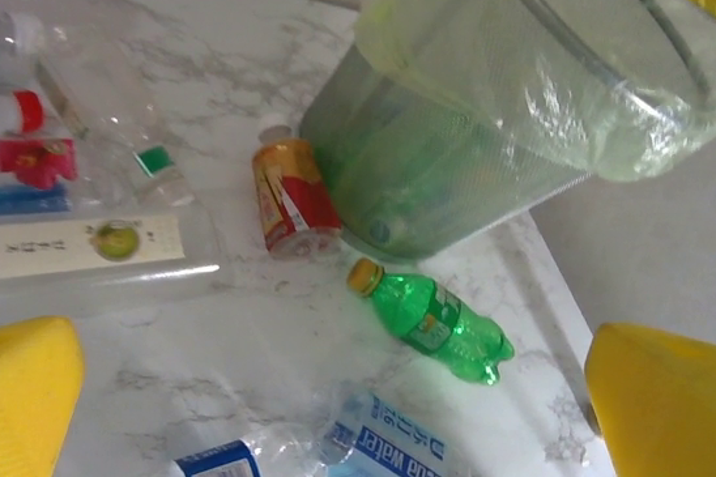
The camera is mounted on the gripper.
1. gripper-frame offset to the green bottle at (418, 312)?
Right: 7.1 cm / down: 23.5 cm / forward: 26.0 cm
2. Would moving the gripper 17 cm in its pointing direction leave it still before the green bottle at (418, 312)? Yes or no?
Yes
